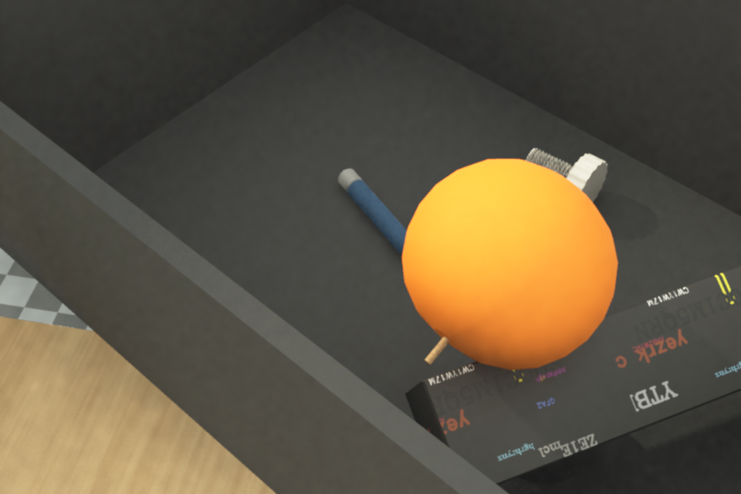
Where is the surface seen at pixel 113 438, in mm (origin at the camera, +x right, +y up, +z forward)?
(-108, -81, 424)

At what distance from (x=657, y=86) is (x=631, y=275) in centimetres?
9.1

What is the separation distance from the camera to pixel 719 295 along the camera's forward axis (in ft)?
1.216

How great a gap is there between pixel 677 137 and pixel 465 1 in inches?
5.25

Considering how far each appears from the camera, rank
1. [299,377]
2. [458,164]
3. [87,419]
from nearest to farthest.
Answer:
1. [299,377]
2. [87,419]
3. [458,164]

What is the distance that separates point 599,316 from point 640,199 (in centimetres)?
19.0

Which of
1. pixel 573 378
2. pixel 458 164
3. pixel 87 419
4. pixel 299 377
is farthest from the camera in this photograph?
pixel 458 164

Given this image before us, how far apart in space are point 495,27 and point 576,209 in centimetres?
24.0

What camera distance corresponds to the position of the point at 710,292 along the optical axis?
1.215 feet

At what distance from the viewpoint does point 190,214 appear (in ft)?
1.647

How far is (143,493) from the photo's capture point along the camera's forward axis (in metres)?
0.408

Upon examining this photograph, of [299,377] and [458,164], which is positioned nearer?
[299,377]

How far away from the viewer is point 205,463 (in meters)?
0.415

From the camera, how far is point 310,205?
1.650 ft

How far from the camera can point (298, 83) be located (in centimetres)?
56.4

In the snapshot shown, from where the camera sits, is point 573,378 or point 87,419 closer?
point 573,378

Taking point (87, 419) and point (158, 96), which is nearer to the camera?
point (87, 419)

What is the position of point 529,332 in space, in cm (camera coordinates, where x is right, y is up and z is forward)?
(4.9, -2.6, 31.1)

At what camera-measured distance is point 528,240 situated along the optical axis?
305 mm

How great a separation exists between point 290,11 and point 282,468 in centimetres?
29.5

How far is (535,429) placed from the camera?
1.143ft

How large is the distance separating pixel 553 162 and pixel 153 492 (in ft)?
0.787

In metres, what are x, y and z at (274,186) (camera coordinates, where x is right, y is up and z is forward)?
(-0.049, 0.031, 0.513)
